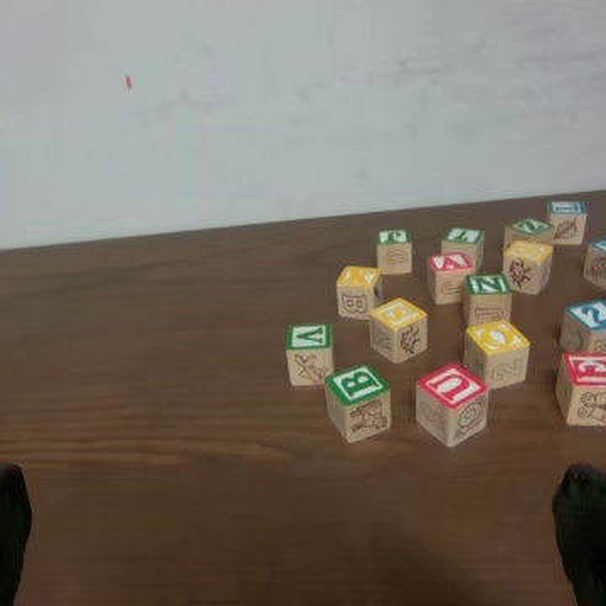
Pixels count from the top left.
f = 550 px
Which way to the yellow block at column 497, row 337 from the tool tip, left or right?
[A] right [B] left
A
What's the spacing between the jaw tips and the wooden cube at column 453, row 393?
[A] 37.2 centimetres [B] 14.4 centimetres [C] 23.2 centimetres [D] 9.0 centimetres
C
